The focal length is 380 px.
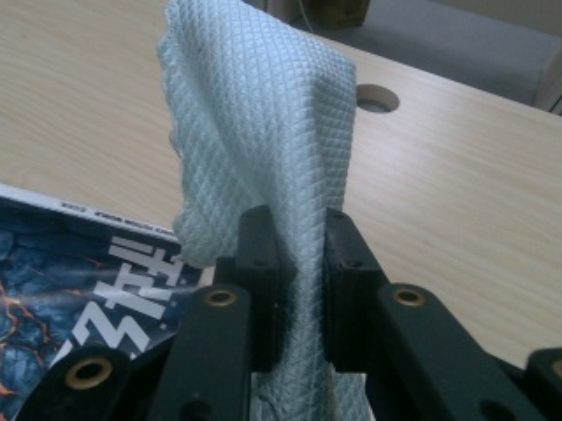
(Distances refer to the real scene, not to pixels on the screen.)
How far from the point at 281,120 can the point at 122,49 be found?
0.378m

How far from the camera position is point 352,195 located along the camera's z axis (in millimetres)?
291

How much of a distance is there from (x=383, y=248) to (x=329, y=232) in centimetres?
18.7

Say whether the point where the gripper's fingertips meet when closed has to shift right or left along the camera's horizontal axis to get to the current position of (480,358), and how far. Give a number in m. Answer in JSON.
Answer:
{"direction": "right", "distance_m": 0.026}

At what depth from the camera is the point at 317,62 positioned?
9.2cm

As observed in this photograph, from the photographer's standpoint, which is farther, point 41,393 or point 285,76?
point 285,76

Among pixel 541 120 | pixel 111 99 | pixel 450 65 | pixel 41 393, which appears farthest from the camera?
pixel 450 65

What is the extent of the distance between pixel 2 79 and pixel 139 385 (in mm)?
401

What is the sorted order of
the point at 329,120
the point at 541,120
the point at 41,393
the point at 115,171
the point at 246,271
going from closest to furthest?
1. the point at 41,393
2. the point at 246,271
3. the point at 329,120
4. the point at 115,171
5. the point at 541,120

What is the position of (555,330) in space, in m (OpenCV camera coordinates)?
(0.165, 0.072, 0.240)

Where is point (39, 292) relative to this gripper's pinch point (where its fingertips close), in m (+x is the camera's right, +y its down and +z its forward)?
(-0.136, 0.039, 0.091)

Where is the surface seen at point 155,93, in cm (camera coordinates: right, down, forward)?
(-11.8, -10.9, 34.9)

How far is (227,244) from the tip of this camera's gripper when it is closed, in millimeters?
20

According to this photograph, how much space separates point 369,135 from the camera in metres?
0.341

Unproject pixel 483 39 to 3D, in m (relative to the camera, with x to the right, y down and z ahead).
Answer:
(0.897, -0.761, 1.746)

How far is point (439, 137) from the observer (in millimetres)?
350

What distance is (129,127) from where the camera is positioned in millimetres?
316

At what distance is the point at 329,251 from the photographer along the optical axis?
3.28 inches

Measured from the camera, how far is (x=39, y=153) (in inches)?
11.24

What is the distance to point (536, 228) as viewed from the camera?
292mm

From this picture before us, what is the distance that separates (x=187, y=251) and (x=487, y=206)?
0.828 feet

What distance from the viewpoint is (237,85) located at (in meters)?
0.091

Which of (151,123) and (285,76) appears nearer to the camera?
(285,76)

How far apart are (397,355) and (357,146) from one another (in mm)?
284

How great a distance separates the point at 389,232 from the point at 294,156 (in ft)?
0.662

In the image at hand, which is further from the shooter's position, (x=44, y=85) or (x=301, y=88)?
(x=44, y=85)

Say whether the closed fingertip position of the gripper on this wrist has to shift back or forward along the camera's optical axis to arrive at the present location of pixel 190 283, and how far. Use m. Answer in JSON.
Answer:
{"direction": "forward", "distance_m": 0.106}
